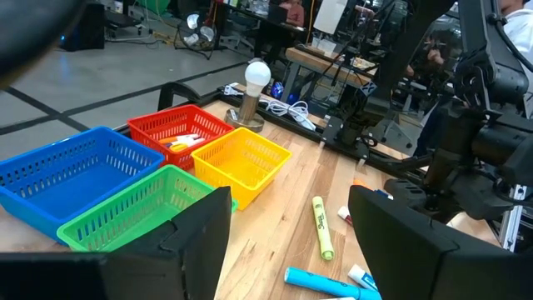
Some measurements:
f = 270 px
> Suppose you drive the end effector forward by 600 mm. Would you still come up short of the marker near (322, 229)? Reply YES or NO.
NO
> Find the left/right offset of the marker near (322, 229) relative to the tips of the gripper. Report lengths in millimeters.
Roughly 71 mm right for the marker near (322, 229).
